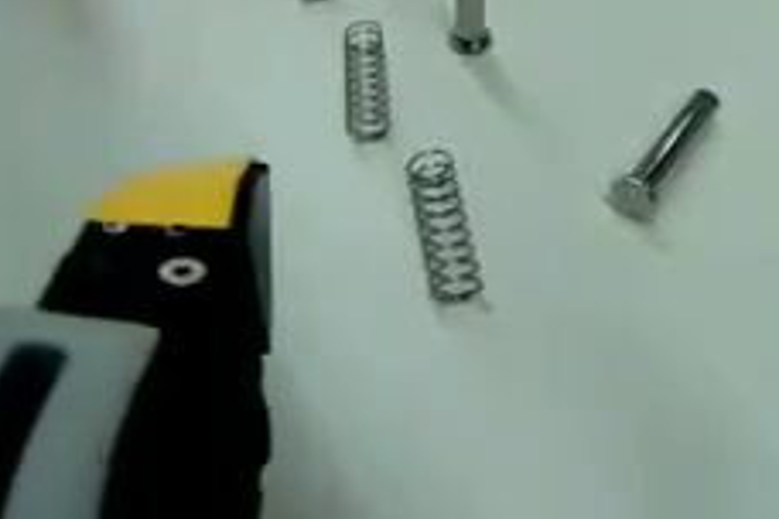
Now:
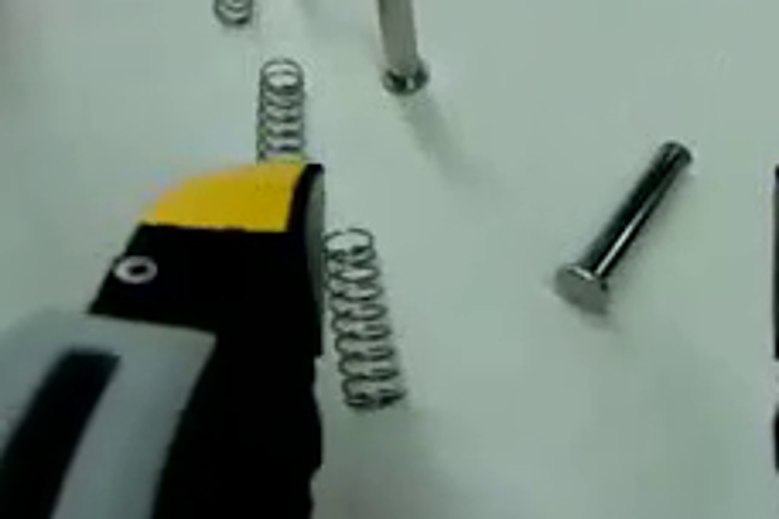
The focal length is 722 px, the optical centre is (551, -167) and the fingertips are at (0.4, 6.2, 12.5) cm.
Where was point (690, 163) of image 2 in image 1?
[717, 109]
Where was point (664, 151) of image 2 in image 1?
[697, 97]
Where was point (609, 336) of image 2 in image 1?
[654, 241]
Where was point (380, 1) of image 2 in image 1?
out of view
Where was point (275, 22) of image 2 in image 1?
out of view
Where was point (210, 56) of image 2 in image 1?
[292, 25]
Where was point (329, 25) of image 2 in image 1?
out of view
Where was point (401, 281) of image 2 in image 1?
[475, 199]
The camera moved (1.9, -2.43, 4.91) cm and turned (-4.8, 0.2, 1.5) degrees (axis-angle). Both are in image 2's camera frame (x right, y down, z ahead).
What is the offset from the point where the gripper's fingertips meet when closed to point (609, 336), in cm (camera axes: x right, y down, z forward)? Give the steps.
In image 1: (654, 241)
Lens distortion: too large to triangulate
Depth by eye ≈ 15.8 cm
Right of the camera ≈ 1.5 cm
Down from the camera ≈ 13.4 cm
From the fingertips = (right, down, depth) - fingertips = (1.5, 13.4, 15.8) - (0.4, 6.2, 12.5) = (1.1, 7.2, 3.3) cm
Between the fingers? no
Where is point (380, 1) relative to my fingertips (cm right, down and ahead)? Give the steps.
In image 1: out of view, so can't triangulate
Depth by eye ≈ 21.4 cm
Right of the camera ≈ -5.3 cm
Down from the camera ≈ 5.2 cm
From the fingertips = (right, down, depth) - fingertips = (-5.3, 5.2, 21.4) - (0.4, 6.2, 12.5) = (-5.7, -1.0, 8.9) cm
Between the fingers? no
